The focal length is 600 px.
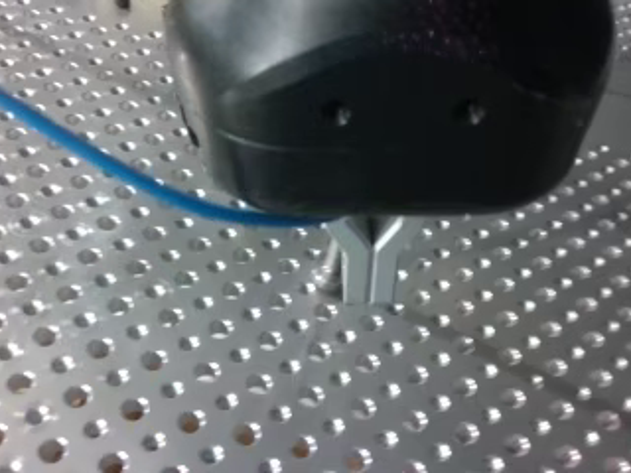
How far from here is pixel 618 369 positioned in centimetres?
25.2

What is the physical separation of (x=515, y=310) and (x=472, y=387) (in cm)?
5.0

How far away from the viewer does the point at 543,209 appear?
315 millimetres

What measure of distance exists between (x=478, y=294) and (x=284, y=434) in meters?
0.11

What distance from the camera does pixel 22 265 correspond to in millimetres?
239

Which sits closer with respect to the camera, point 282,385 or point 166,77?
point 282,385

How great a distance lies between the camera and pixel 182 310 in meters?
0.24

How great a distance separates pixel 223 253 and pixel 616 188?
228 millimetres

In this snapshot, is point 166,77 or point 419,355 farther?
point 166,77

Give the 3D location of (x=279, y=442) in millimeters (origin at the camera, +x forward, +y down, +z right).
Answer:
(207, 72, -13)

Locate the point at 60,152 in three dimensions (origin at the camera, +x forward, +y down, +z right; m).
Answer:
(0.281, -0.039, -0.118)

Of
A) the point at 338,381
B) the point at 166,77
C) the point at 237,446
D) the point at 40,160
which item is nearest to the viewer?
the point at 237,446

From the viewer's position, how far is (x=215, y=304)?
241 millimetres

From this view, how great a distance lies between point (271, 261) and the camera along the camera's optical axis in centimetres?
26.0

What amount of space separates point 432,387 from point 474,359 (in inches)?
0.95

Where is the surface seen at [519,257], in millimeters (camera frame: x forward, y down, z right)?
(289, 10, 99)

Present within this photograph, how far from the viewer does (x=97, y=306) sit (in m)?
0.23

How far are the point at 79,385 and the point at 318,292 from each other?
0.322 ft

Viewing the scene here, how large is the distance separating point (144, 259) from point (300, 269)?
2.57 inches

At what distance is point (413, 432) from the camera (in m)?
0.22

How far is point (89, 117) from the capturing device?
11.92 inches

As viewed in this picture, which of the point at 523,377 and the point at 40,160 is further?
the point at 40,160

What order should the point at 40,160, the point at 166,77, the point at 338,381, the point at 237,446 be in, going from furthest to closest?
1. the point at 166,77
2. the point at 40,160
3. the point at 338,381
4. the point at 237,446
